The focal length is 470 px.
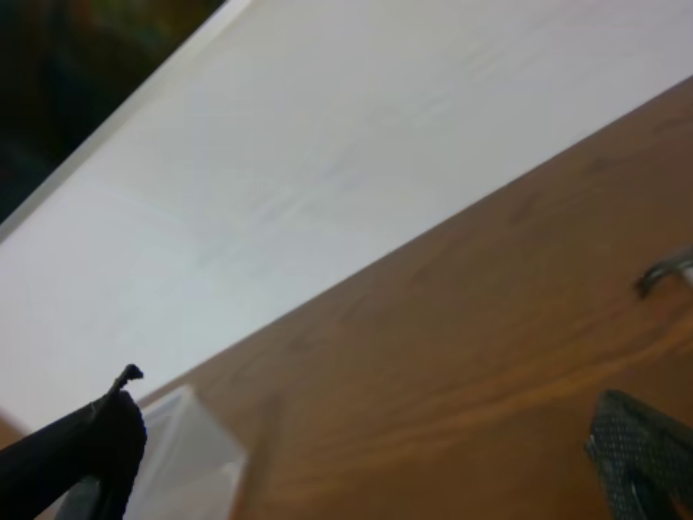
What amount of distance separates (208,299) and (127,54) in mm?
356

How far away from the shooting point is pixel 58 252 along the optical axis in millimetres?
729

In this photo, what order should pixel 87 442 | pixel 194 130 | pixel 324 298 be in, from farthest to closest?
pixel 324 298
pixel 194 130
pixel 87 442

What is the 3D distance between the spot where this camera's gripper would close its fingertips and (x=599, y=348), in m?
0.27

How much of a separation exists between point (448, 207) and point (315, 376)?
0.898ft

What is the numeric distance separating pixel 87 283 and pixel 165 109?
1.095 ft

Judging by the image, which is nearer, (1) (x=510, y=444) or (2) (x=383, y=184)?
(1) (x=510, y=444)

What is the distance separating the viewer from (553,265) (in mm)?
406

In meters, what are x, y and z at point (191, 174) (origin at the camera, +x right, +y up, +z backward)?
(-0.206, 0.114, -0.630)

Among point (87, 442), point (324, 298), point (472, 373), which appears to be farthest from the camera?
point (324, 298)

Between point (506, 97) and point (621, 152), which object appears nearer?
point (621, 152)

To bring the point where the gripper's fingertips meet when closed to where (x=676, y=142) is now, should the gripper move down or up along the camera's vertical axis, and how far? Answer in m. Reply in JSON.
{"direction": "up", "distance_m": 0.145}

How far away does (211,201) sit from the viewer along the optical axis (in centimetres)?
64.8

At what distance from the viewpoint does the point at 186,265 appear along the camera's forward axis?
707mm

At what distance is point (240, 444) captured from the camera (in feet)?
1.71

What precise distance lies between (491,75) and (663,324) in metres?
0.35

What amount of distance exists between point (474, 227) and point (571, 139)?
15.8 cm

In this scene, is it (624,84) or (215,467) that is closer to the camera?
(215,467)

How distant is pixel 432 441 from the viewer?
34.4 cm

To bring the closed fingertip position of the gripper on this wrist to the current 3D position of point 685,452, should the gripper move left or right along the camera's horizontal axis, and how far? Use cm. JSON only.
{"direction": "right", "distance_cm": 4.9}

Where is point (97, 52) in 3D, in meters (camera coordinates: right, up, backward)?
(-0.319, 0.266, -0.606)

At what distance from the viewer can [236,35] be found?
0.54 m

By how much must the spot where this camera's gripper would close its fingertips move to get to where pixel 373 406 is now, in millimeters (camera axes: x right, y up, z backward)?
(21, -97, -325)

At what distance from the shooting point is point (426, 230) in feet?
2.07

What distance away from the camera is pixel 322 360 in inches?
21.40

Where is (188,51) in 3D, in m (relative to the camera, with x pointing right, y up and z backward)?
(-0.186, 0.246, -0.556)

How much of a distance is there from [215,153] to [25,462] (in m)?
0.58
